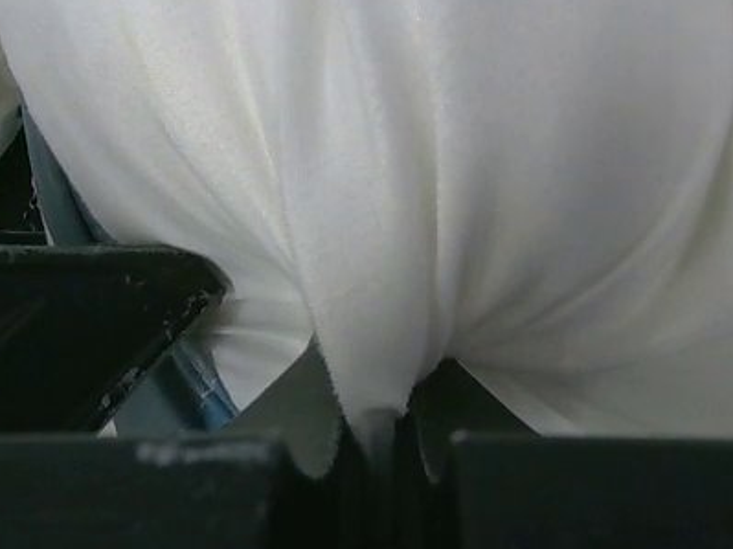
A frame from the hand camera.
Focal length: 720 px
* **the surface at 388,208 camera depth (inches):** 4.3
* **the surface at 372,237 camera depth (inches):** 4.3
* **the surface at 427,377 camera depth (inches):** 3.9
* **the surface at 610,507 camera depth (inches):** 1.3
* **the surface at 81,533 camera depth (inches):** 1.3
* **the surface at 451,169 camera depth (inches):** 4.3
